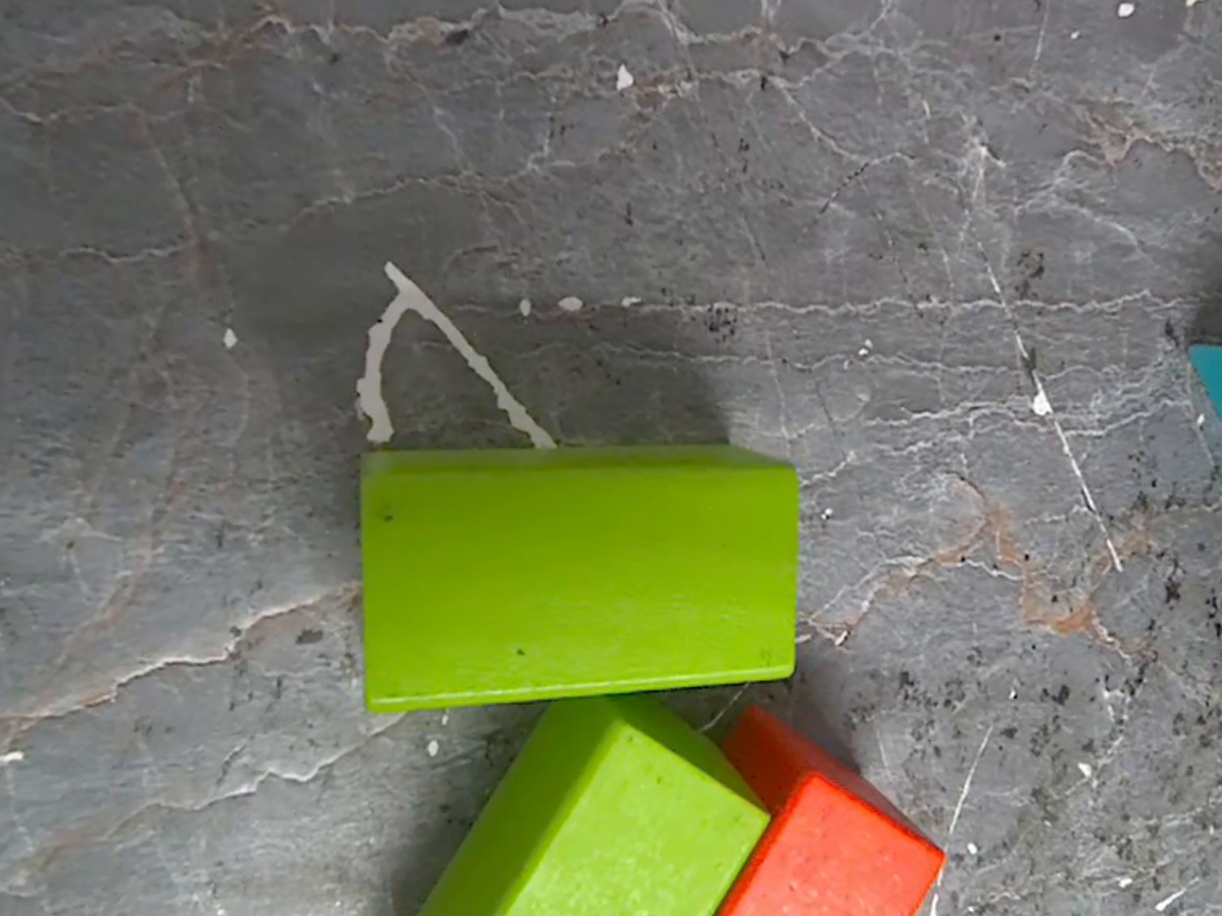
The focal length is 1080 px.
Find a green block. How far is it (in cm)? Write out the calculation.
Position in the image: (562, 572)
Edge pixels: (361, 581), (797, 574)
Size in the image = √((797 − 361)² + (581 − 574)²) = 436 px
True size ≈ 5.9 cm
Depth = focal length × true size ÷ size in the image = 1080 × 5.9 ÷ 436 = 14.6 cm
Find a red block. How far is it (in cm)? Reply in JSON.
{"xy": [841, 871], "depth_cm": 16.2}
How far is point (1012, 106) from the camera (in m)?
0.190
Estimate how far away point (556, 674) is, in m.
0.145
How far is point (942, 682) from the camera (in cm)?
19.8
